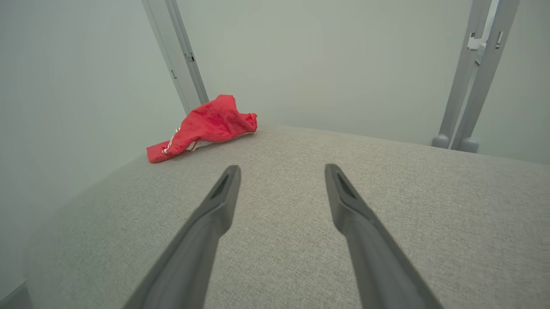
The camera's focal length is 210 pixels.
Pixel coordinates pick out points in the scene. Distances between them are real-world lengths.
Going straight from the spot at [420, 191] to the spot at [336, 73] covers 50cm.
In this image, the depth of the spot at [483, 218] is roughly 22cm.
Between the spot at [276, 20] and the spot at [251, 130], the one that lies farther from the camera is the spot at [276, 20].
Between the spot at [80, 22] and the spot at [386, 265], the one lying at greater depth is the spot at [80, 22].
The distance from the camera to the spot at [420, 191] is 26cm.
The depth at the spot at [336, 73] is 66cm.
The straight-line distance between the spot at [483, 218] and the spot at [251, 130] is 38cm.
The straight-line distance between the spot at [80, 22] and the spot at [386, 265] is 92cm.
